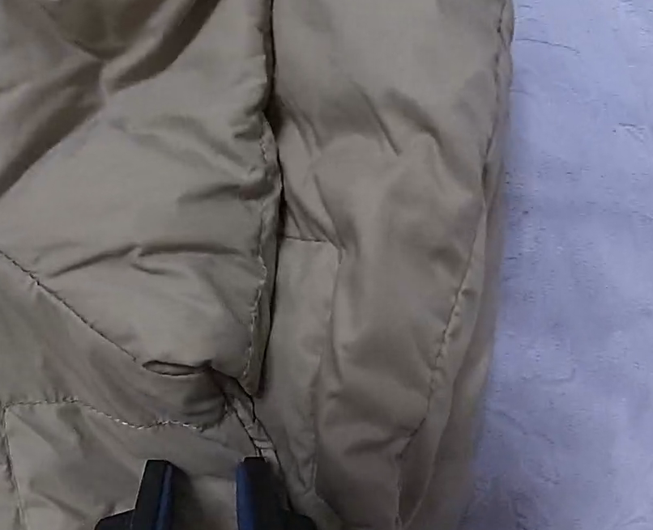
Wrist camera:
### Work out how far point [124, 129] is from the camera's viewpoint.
4.3 in

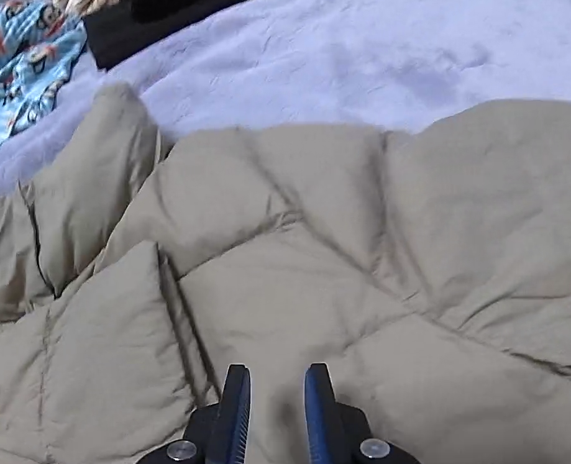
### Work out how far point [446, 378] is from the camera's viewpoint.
4.9 in

